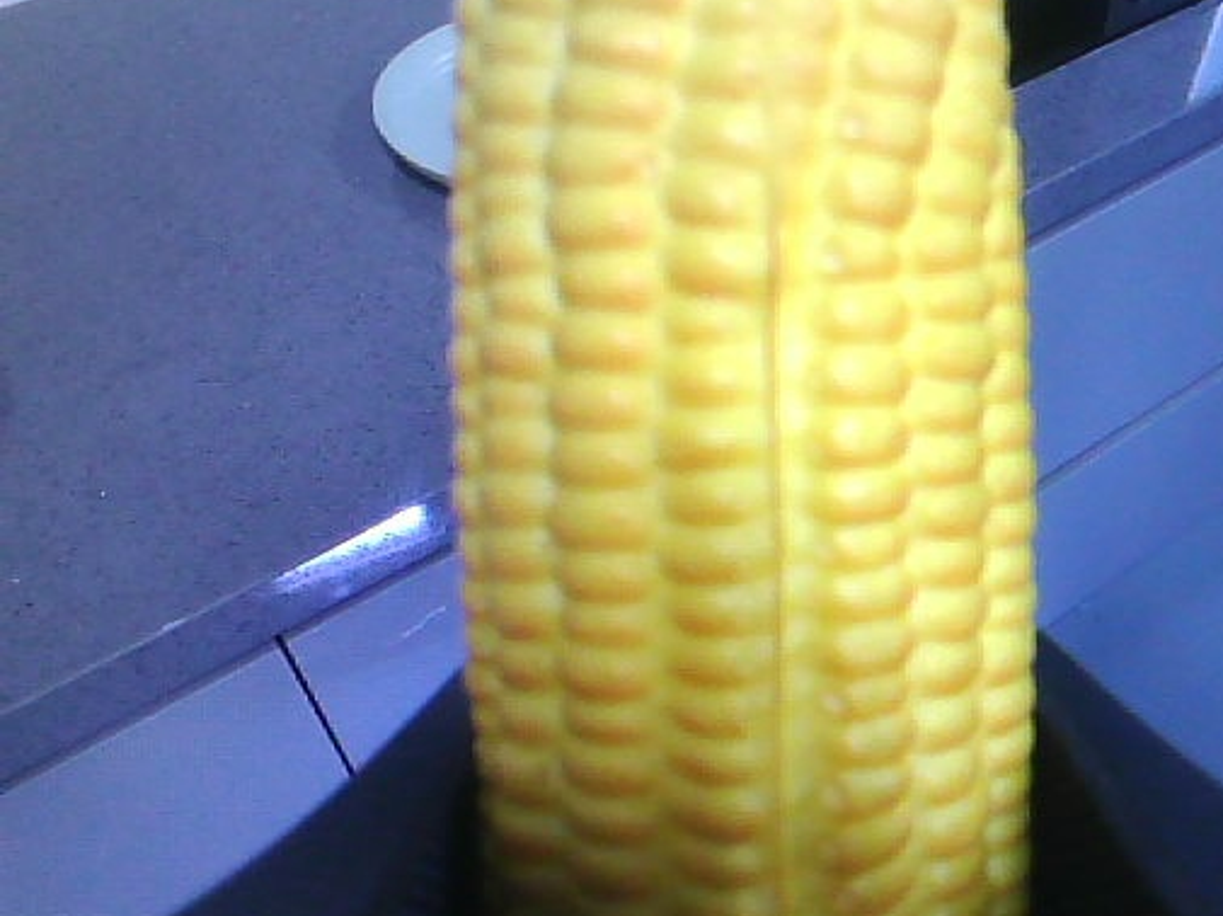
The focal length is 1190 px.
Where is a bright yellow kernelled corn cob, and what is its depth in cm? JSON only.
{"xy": [744, 473], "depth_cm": 8.5}
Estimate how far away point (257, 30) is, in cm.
79.1
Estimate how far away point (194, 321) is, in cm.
60.7
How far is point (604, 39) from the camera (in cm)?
8.3
